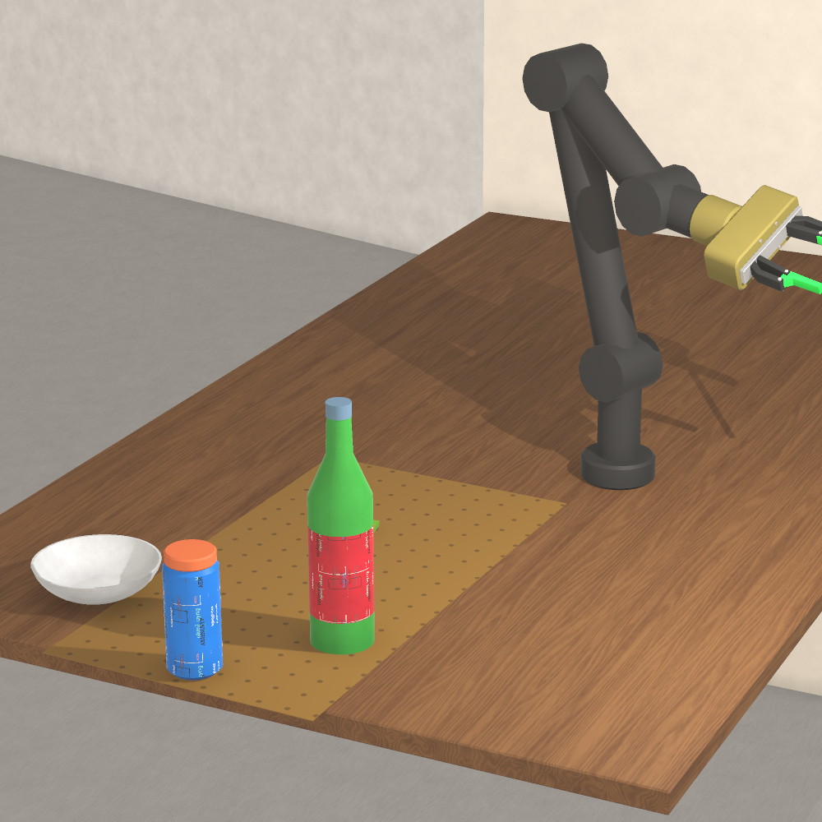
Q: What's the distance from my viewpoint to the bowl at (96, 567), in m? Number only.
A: 3.02
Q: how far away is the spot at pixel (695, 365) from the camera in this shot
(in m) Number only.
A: 3.73
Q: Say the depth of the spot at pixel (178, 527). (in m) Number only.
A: 3.16
